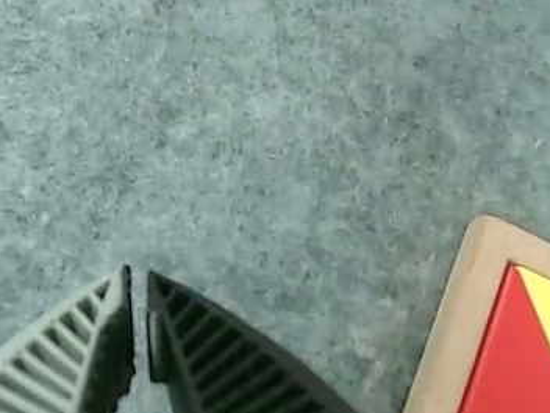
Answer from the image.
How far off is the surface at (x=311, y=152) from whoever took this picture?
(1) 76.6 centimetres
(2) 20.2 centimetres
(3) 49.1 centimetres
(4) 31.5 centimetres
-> (2)
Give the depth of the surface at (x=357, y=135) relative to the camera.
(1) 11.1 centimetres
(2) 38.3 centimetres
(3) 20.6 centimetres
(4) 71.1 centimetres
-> (3)
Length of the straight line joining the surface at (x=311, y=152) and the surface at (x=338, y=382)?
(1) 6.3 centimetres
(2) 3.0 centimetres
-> (1)
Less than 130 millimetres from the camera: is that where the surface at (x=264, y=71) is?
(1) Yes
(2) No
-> (2)
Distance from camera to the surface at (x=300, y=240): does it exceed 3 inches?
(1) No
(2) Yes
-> (2)
